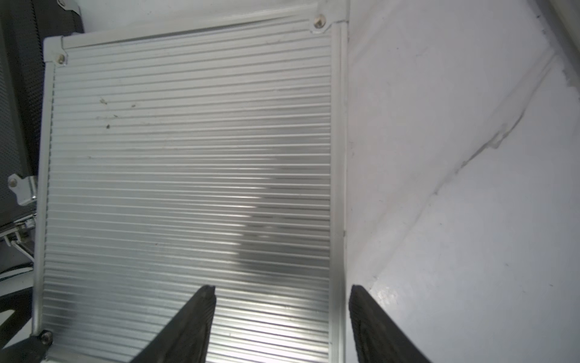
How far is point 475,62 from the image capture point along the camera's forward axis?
147mm

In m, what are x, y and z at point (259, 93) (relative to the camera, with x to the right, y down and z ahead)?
(-0.014, -0.046, 0.116)

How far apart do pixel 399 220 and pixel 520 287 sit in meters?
0.08

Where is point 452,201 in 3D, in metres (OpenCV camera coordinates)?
(0.121, 0.014, 0.145)

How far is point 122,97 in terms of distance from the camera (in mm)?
131

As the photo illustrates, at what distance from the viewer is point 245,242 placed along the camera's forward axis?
0.374ft

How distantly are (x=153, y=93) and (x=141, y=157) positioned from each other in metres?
0.04

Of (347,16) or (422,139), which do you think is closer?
(347,16)

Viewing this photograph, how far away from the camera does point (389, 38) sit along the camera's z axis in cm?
15.8

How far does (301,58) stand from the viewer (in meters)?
0.11

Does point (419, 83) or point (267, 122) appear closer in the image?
point (267, 122)

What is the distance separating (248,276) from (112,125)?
0.407 ft

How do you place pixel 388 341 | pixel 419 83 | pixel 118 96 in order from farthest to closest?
pixel 419 83
pixel 118 96
pixel 388 341

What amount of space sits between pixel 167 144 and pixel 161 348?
0.10 metres

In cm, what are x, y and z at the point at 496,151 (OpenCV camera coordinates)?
(14.8, -1.9, 14.1)

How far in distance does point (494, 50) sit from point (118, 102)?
0.26 meters

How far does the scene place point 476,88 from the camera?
14.6 cm

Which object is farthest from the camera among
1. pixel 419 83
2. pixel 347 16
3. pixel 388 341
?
pixel 419 83

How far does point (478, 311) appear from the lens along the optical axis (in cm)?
13.9

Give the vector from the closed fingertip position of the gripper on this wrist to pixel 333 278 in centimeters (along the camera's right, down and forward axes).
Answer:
(2.5, -0.3, 1.0)

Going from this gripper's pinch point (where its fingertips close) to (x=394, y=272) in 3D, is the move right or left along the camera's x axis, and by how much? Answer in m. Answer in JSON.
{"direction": "right", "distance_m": 0.082}

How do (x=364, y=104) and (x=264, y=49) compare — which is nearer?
(x=264, y=49)

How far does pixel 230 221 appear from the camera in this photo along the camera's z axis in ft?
0.38

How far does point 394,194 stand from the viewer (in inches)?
5.99

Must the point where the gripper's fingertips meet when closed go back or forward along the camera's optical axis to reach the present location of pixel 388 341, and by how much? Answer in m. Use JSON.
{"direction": "back", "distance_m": 0.031}

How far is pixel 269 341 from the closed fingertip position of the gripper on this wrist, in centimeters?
3.4

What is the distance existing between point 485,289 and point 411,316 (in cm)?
5.1
